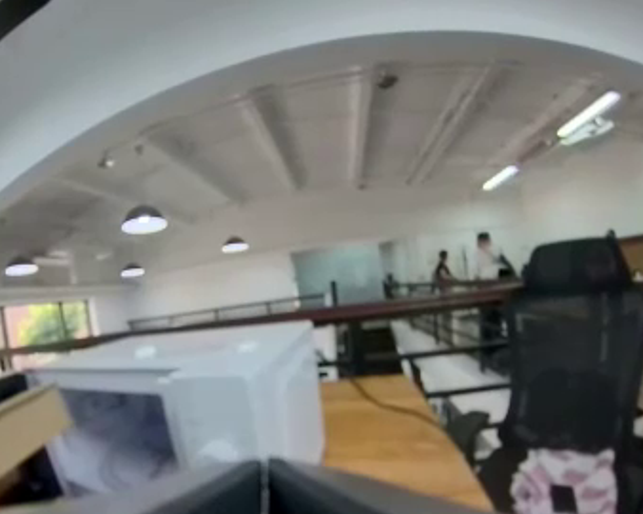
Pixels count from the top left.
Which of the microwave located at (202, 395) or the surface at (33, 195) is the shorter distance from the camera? microwave located at (202, 395)
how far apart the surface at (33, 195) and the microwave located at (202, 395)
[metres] 5.15
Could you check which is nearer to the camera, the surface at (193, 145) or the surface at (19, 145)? surface at (19, 145)
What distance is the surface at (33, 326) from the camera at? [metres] 3.46
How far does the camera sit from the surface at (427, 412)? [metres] 0.59
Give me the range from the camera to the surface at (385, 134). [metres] 4.69
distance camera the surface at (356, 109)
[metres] 4.04
